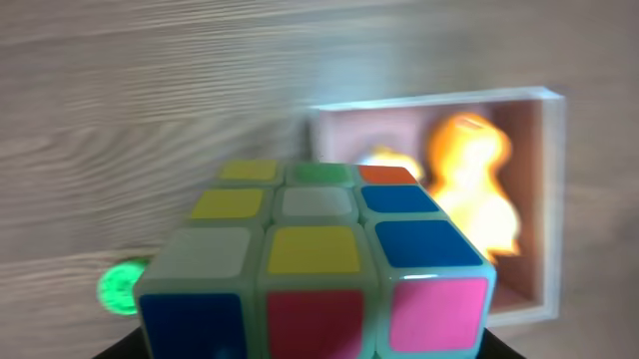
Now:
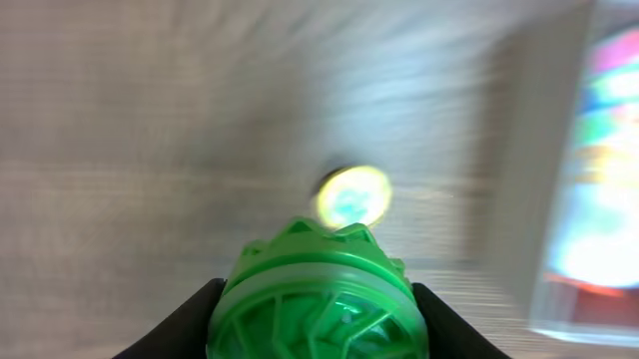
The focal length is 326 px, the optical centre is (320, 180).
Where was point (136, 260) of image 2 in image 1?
[54, 330]
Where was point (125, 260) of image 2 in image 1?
[44, 332]
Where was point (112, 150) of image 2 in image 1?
[21, 244]
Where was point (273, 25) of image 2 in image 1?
[135, 134]
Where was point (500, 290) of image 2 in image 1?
hidden
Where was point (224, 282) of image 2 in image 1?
on the gripper
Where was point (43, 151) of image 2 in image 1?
out of view
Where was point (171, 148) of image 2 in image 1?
[71, 235]
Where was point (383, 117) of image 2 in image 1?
hidden
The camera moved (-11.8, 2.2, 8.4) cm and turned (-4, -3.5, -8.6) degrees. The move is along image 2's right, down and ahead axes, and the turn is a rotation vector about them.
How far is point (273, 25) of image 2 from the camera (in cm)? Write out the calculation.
Match in image 1: (135, 134)
Lens distortion: small
Corrected for the turn = (135, 134) rotated by (4, 3.5, 8.6) degrees = (168, 87)
Disparity in x = 168 - 273 = -105 px
Pixels from centre = 168 - 320 = -152 px
Depth = (focal length * move right - pixels from centre * move ahead) / disparity = (326 * (-11.8) - (-152) * 8.4) / (-105) = (-3846.8 - (-1276.8)) / (-105) = -2570 / (-105) = 24.5 cm
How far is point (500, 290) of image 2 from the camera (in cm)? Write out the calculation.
Match in image 1: hidden, so can't triangulate
Depth ~ 28.6 cm
